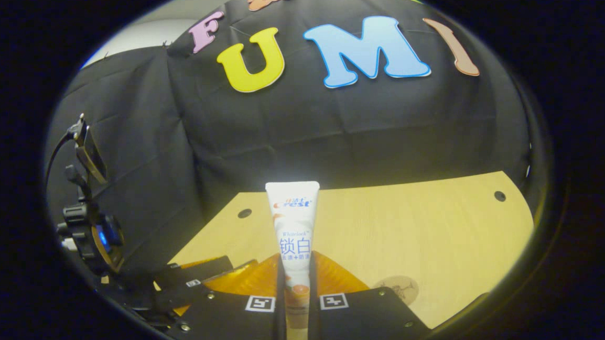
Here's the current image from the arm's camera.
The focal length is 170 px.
Compared with the spot at [432, 202], the spot at [323, 75] is farther from the lens by 157 mm.
Measured from the camera, the spot at [147, 233] sits behind the spot at [237, 238] by 182 mm.
Measured from the camera, the spot at [264, 125] is 672 mm away.
